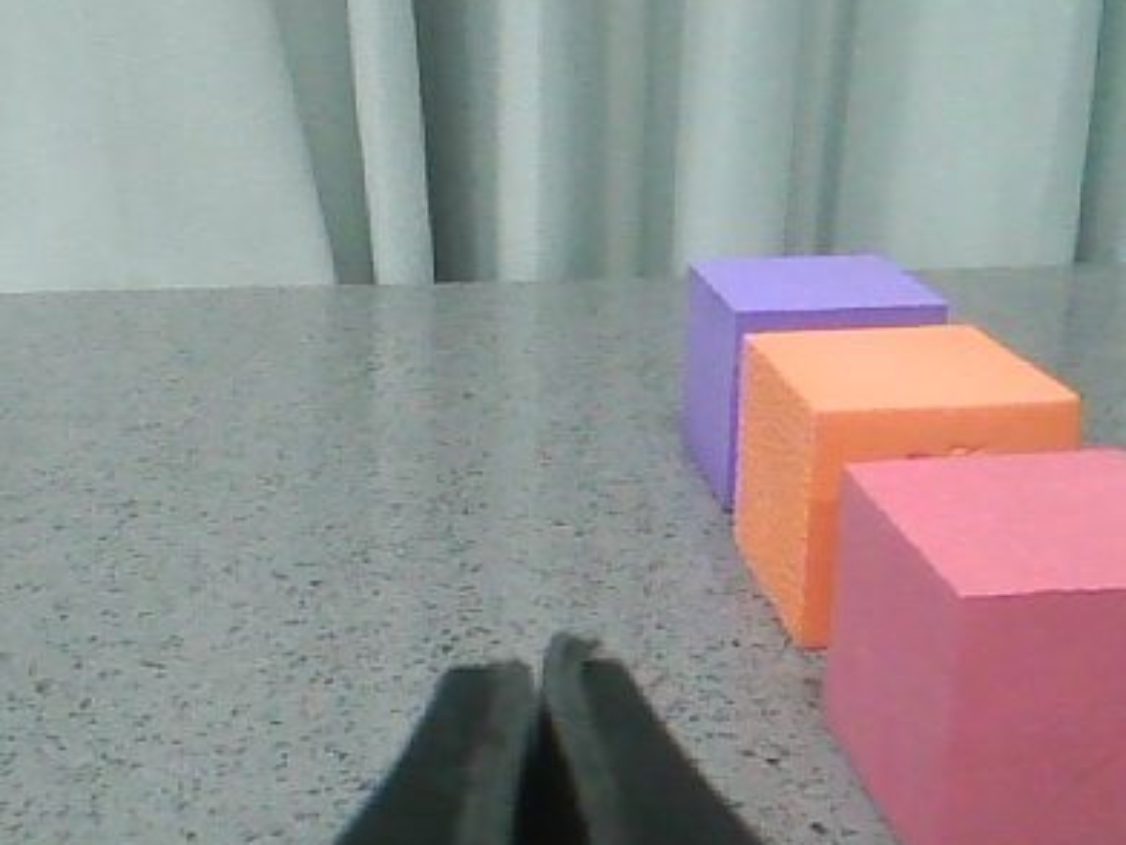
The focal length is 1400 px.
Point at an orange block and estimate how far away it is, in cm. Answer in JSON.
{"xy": [837, 398], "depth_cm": 31.8}
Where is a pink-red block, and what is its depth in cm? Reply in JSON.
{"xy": [1061, 650], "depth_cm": 23.3}
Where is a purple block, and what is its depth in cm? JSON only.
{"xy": [742, 297], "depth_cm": 39.7}
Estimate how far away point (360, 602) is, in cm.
35.3
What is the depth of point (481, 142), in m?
0.657
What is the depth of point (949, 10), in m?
0.646
